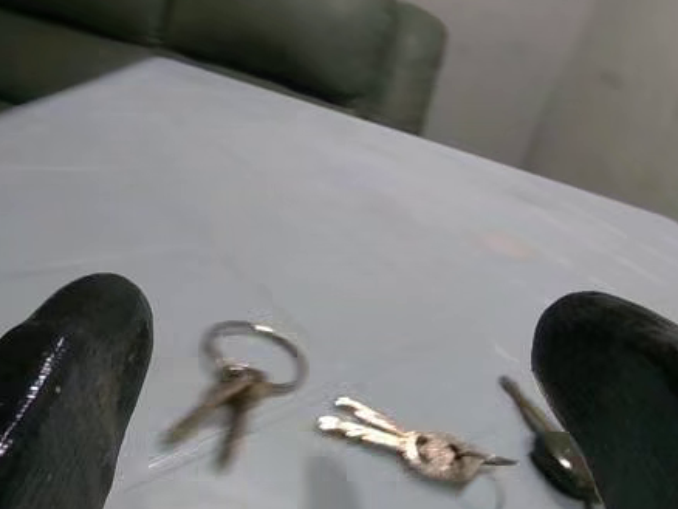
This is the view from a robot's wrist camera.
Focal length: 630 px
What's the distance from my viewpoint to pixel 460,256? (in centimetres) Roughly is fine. roughly 47 cm
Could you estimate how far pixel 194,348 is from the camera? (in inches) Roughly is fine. roughly 10 in
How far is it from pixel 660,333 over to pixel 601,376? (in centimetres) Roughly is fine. roughly 1 cm
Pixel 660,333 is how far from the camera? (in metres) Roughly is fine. roughly 0.08 m
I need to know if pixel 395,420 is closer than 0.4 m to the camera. yes
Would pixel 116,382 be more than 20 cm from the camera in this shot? no
